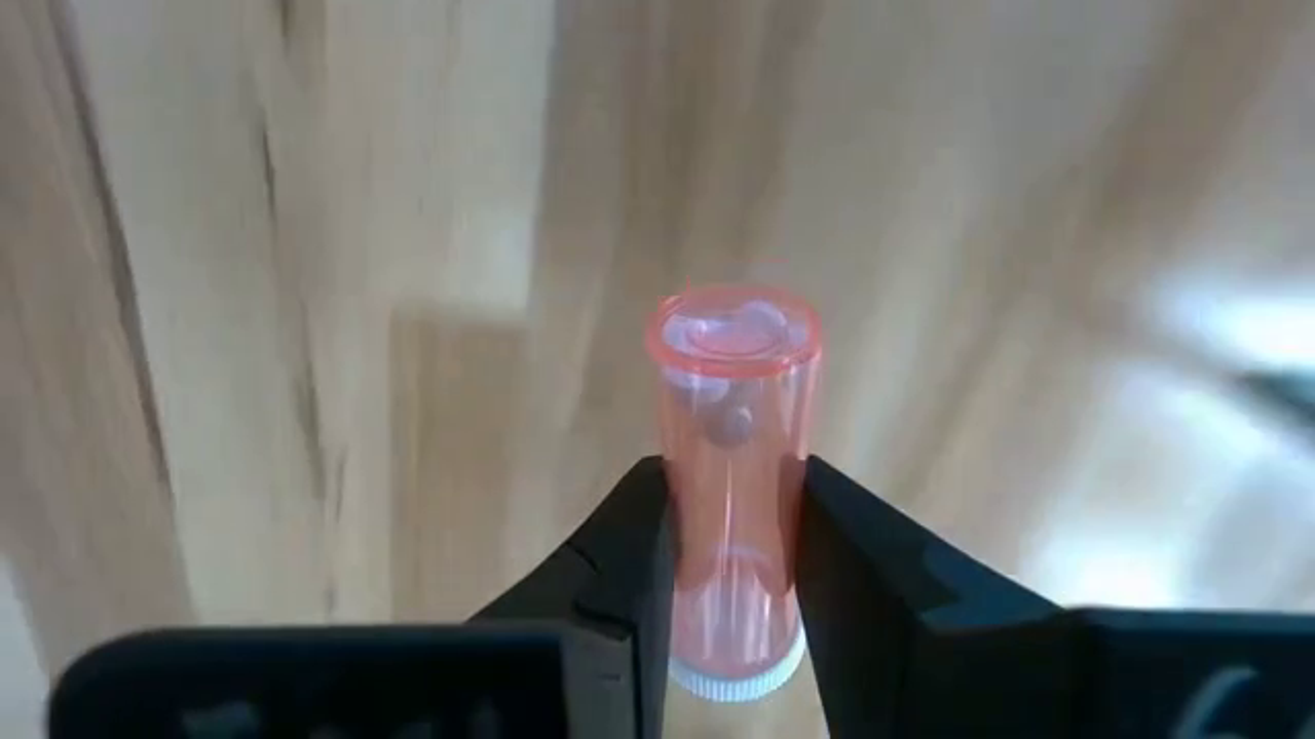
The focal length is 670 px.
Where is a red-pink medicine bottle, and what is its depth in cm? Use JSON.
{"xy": [734, 411], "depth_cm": 9.6}
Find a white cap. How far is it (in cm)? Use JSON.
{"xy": [732, 690], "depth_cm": 11.1}
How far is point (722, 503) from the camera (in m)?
0.10
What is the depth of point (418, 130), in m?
0.14
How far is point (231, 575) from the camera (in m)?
0.19
